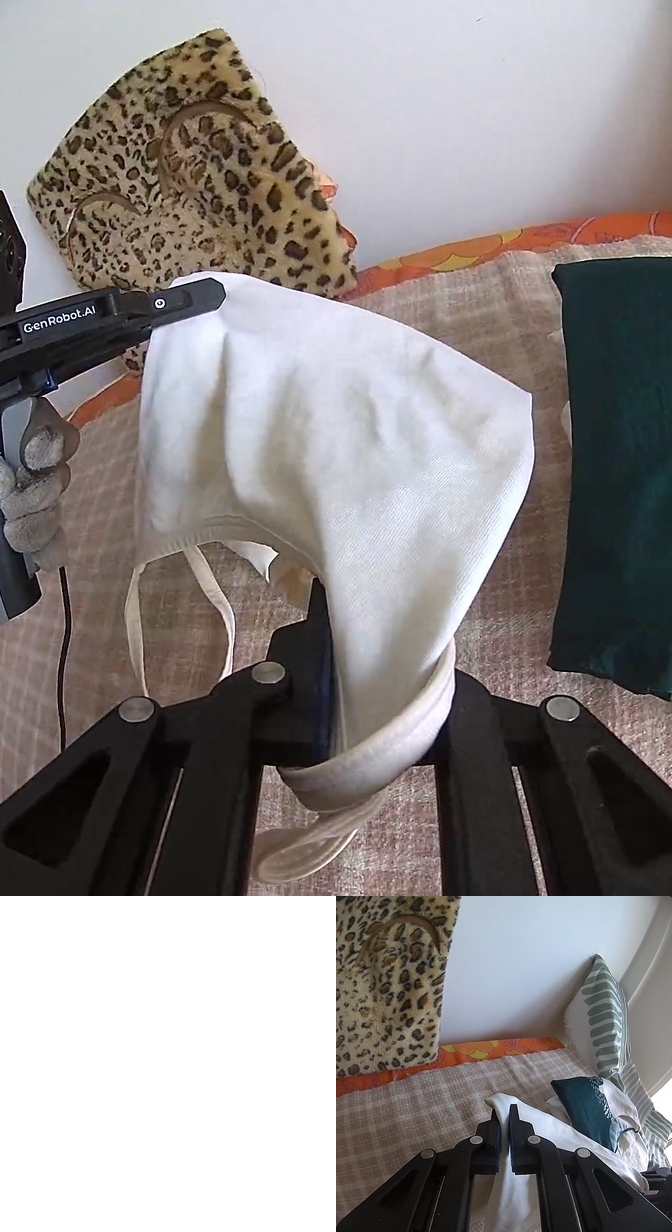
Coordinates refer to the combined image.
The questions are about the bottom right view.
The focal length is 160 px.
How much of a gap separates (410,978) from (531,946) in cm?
32.2

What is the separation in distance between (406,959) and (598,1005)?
638 mm

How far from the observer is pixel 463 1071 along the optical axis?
0.30m

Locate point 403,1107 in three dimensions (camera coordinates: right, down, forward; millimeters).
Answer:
(-157, 67, 205)

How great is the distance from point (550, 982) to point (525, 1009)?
13.3 cm

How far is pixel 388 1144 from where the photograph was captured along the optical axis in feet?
0.51

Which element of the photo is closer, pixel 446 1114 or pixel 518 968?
pixel 446 1114

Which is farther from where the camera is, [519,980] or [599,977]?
[599,977]

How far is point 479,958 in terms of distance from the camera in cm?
30.2

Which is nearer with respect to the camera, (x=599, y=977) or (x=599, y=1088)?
(x=599, y=1088)

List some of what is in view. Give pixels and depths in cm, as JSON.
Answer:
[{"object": "plaid blanket", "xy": [378, 1128], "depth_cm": 16.4}]

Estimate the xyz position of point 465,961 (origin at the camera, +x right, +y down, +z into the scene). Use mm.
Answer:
(-85, -225, 289)

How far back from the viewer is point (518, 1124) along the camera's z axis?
91 millimetres

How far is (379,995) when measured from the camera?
0.567 ft

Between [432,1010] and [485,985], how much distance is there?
0.18 metres

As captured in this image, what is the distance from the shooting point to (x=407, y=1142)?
0.17 m

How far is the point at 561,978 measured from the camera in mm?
493

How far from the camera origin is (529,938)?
1.026 feet
